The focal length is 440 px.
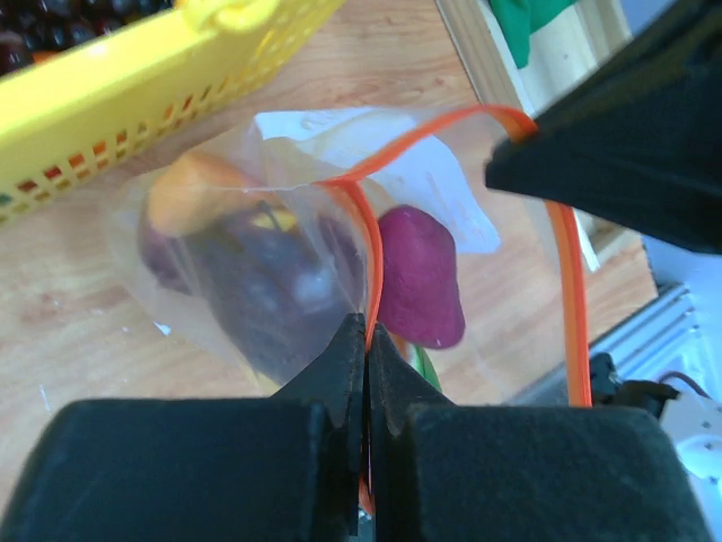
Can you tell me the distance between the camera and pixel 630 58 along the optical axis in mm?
124

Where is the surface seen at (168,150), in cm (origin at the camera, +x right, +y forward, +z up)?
(-16.9, 37.1, 10.5)

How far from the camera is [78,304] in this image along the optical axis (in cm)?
33.8

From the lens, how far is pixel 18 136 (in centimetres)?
14.6

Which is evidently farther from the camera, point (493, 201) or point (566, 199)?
point (493, 201)

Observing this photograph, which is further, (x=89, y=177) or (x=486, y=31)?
(x=486, y=31)

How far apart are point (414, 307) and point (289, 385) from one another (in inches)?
5.07

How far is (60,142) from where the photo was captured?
0.214 meters

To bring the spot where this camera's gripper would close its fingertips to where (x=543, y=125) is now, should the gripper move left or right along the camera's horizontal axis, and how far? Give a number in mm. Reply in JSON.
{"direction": "right", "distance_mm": 59}

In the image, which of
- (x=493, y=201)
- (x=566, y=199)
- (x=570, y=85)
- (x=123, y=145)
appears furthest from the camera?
(x=570, y=85)

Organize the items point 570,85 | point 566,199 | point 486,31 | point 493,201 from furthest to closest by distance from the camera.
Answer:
point 570,85 → point 493,201 → point 486,31 → point 566,199

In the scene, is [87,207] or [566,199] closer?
[566,199]

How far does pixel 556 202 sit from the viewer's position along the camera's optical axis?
0.162m

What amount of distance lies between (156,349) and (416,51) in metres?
0.403

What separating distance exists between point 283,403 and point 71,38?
1.193 ft

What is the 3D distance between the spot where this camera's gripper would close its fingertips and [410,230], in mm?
66

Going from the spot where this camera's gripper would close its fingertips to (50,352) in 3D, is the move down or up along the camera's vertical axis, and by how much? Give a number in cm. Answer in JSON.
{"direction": "down", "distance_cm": 4.0}

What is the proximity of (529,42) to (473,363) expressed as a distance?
0.374 meters

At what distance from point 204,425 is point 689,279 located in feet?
2.685

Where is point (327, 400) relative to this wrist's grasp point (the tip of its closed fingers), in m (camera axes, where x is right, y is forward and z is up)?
(-0.007, -0.068, -0.005)

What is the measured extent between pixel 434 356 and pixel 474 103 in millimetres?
297

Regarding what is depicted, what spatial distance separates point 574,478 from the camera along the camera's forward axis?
0.103 feet

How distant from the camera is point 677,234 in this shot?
138 millimetres

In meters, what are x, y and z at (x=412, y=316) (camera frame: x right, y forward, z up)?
(0.022, 0.215, -0.020)

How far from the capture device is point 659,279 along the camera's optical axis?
0.699 metres

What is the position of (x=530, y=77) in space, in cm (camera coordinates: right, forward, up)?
(20.5, 55.0, 24.8)

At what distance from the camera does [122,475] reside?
1.22 inches
